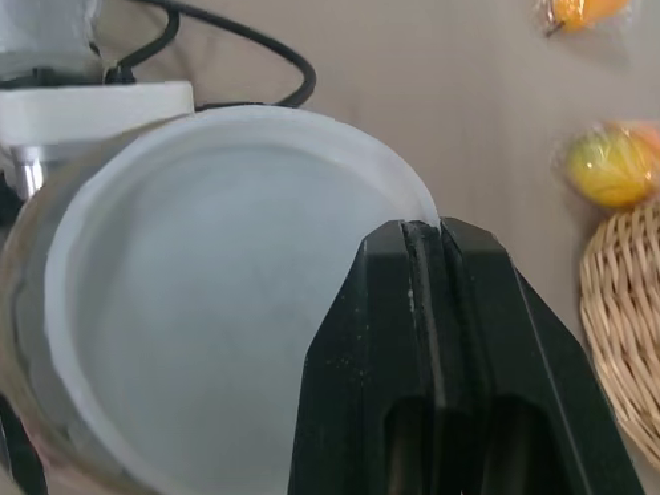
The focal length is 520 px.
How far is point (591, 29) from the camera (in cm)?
53.7
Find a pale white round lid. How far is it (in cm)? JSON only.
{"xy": [201, 256], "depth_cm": 9.7}
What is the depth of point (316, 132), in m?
0.10
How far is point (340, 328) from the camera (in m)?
0.07
